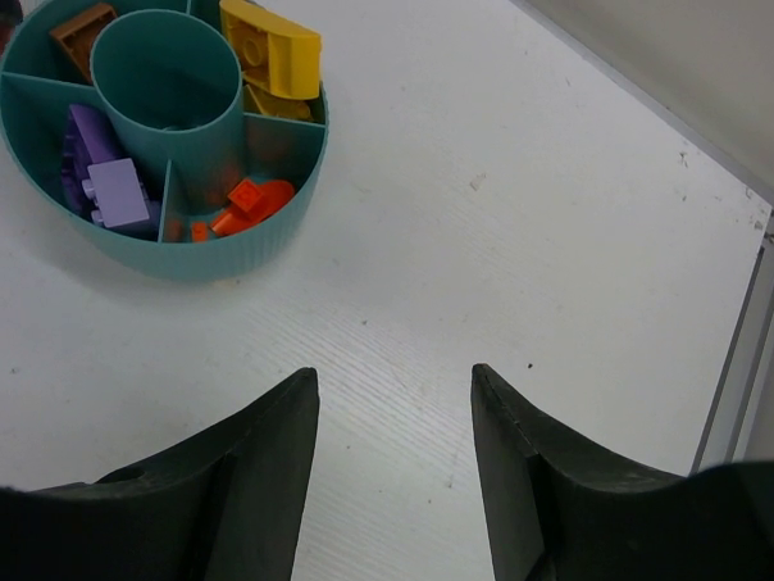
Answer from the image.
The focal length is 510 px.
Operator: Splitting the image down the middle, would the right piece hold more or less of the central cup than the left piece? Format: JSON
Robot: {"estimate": "less"}
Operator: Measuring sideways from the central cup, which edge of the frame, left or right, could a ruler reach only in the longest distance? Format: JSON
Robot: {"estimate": "right"}
